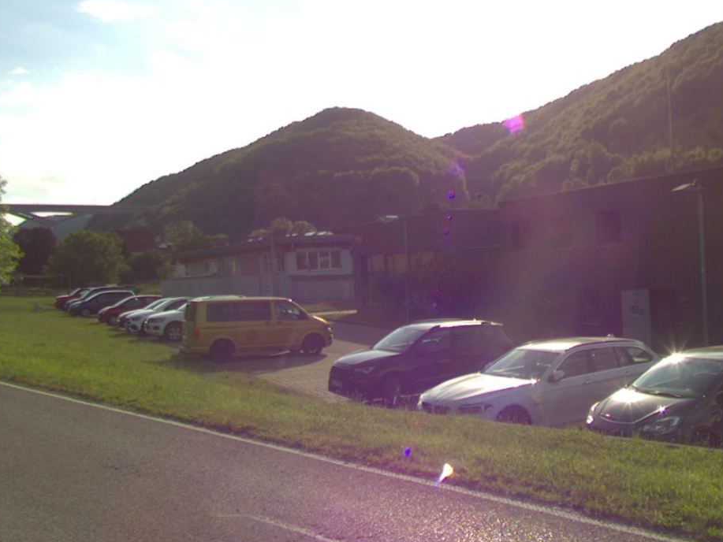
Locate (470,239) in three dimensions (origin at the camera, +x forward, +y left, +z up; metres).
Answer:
(36.63, -5.19, 1.41)

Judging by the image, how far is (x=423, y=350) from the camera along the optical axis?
1623 cm

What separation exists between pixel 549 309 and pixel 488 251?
5700 millimetres

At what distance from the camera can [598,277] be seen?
27750mm

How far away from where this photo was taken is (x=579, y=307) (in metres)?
29.0

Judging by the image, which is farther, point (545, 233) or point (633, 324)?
point (545, 233)

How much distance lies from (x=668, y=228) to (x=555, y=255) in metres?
5.70

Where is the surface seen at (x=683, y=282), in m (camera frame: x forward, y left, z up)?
(24.30, -10.34, -0.35)

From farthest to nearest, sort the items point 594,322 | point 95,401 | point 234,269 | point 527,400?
point 234,269, point 594,322, point 527,400, point 95,401

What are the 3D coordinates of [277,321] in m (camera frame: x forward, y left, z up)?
(25.48, 2.62, -1.57)

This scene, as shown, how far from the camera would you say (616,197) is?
26.7m

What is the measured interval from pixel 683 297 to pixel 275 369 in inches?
510

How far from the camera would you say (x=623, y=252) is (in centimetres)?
2650

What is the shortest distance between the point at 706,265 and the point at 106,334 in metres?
27.2

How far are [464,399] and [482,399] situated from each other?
34 centimetres

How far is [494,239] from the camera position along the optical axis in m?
37.3

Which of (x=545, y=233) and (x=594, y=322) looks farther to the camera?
(x=545, y=233)

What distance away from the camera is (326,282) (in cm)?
5759

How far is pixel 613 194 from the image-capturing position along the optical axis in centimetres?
2677

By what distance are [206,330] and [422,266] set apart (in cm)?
1238

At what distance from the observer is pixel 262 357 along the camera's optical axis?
27296 millimetres

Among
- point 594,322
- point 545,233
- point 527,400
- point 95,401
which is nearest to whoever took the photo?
point 95,401

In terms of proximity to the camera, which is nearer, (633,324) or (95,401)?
(95,401)
